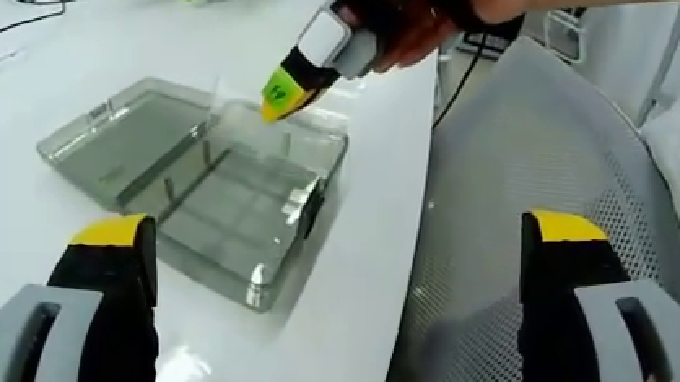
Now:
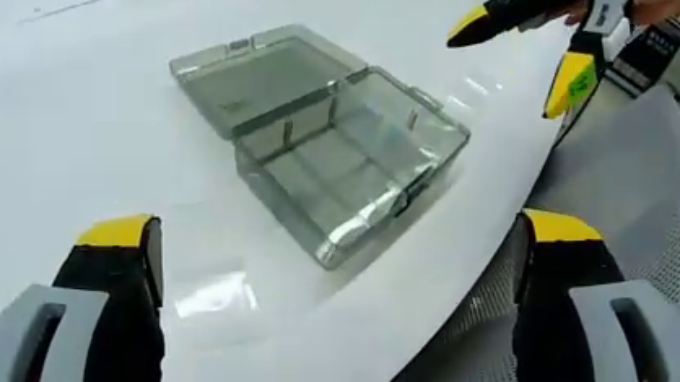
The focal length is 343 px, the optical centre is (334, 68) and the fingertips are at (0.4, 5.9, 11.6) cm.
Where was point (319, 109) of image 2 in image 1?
[193, 156]
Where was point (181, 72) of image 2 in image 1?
[51, 154]
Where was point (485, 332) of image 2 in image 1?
[444, 317]
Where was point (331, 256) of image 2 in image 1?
[260, 297]
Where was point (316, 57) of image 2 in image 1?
[176, 105]
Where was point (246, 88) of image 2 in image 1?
[118, 154]
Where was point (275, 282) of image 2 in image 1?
[218, 341]
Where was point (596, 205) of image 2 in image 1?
[494, 171]
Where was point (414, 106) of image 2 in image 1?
[284, 127]
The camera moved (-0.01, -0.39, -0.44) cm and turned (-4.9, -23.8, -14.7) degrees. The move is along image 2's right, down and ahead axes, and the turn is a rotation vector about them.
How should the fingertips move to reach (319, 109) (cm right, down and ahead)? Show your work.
Same point in image 1: (193, 156)
Lens distortion: too large to triangulate
Depth ≈ 30.2 cm
Right of the camera = (x − centre x) × depth ÷ focal length = (319 − 334) × 30.2 ÷ 343 = -1.3 cm
Down from the camera = (y − centre y) × depth ÷ focal length = (109 − 68) × 30.2 ÷ 343 = 3.6 cm
Offset = (right, down, depth) − fingertips = (-1.3, 3.6, 30.2) − (0.4, 5.9, 11.6) = (-1.7, -2.3, 18.6) cm
Would closing now pinch that exact spot? no
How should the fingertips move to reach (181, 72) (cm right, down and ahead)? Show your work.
Same point in image 1: (51, 154)
Lens distortion: too large to triangulate
Depth ≈ 29.9 cm
Right of the camera ≈ -14.4 cm
Down from the camera ≈ 0.4 cm
Offset = (right, down, depth) − fingertips = (-14.4, 0.4, 29.9) − (0.4, 5.9, 11.6) = (-14.8, -5.5, 18.3) cm
Would closing now pinch that exact spot? no
